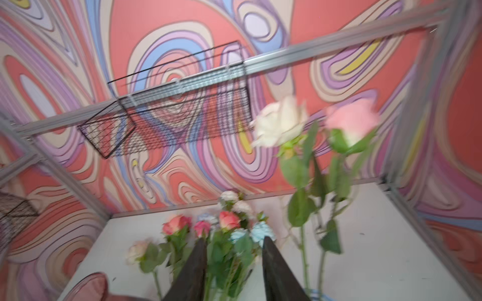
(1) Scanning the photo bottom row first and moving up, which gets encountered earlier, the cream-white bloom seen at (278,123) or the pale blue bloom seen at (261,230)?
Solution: the pale blue bloom
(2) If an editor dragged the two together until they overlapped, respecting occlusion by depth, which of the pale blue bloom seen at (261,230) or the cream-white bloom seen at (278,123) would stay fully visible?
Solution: the cream-white bloom
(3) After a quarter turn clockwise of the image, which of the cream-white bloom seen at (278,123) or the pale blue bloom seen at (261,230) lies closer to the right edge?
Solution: the cream-white bloom
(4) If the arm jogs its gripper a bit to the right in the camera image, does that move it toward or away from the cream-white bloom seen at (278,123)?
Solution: toward
